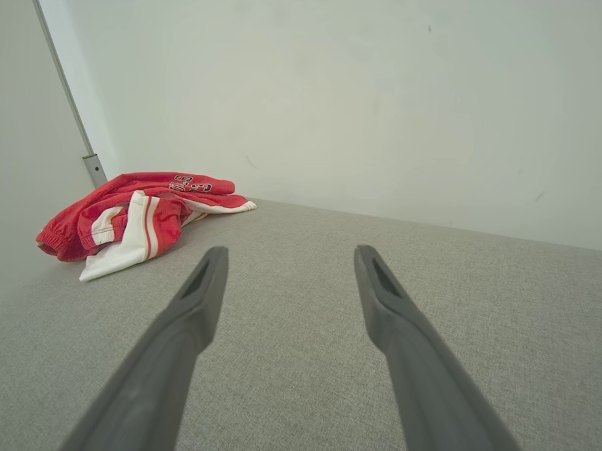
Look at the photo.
[INFO] excess range of the spot at x=460, y=53 relative to the spot at x=176, y=390: 37.3 centimetres
[INFO] garment (x, y): x=137, y=216
[INFO] farther from lens, the spot at x=63, y=163 or the spot at x=254, y=8: the spot at x=63, y=163
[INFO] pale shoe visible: no
